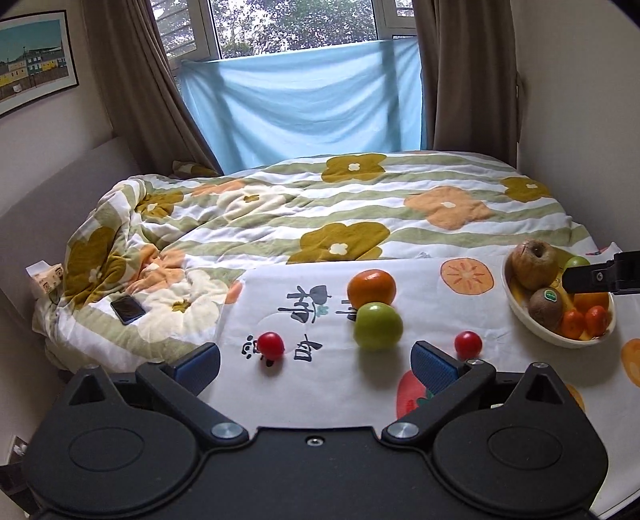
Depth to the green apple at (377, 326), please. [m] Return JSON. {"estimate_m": 0.314}
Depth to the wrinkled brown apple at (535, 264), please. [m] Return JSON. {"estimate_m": 0.316}
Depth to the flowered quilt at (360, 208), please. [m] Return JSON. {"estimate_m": 0.946}
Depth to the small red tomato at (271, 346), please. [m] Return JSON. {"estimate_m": 0.341}
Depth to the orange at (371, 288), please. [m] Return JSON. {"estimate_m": 0.358}
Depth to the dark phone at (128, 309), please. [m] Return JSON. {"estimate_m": 0.756}
